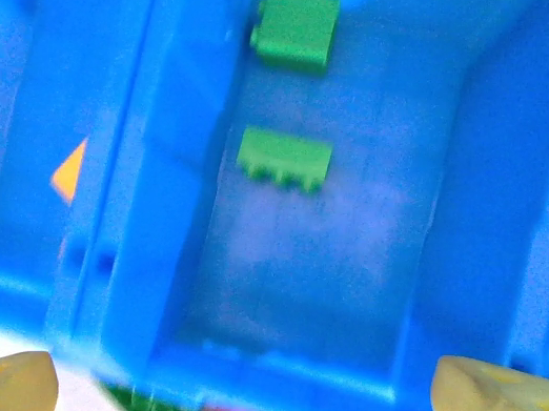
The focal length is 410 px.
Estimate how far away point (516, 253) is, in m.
0.136
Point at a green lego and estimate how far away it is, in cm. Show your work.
Pixel: (291, 37)
Edge pixels: (261, 20), (332, 35)
Apparent span = √((332 - 261)² + (35 - 20)²) = 73 px
True span ≈ 3.8 cm
Distance from the camera = focal length · true span / apparent span = 410 · 3.8 / 73 = 21.3 cm
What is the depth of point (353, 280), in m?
0.238
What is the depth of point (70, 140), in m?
0.270
